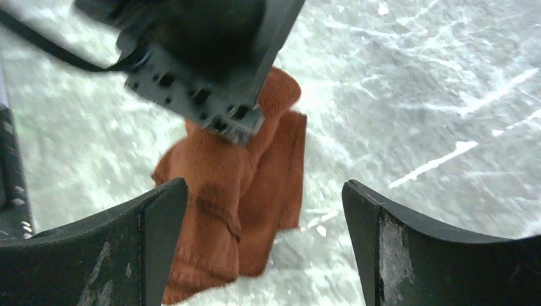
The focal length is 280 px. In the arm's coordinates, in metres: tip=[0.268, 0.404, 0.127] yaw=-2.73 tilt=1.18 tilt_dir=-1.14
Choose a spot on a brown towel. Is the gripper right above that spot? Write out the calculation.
Brown towel: at (243, 180)
Going straight down, the gripper lands at: (274, 208)
Error right in the picture ≈ -0.018 m
Error up in the picture ≈ 0.011 m
Picture right, in the arm's axes = (cos(yaw), sin(yaw)) = (cos(-2.73), sin(-2.73)) = (-0.916, -0.400)
Picture up, in the arm's axes = (-sin(yaw), cos(yaw)) = (0.400, -0.916)
Move = error right × picture right + error up × picture up = -0.018 × (-0.916, -0.400) + 0.011 × (0.400, -0.916) = (0.021, -0.003) m
New position = tip + move = (0.268, 0.404) + (0.021, -0.003) = (0.289, 0.401) m
Distance to move = √(0.021² + (-0.003)²) = 0.021 m
Lined up (within 0.02 m)? 0.021 ≥ 0.02, so no
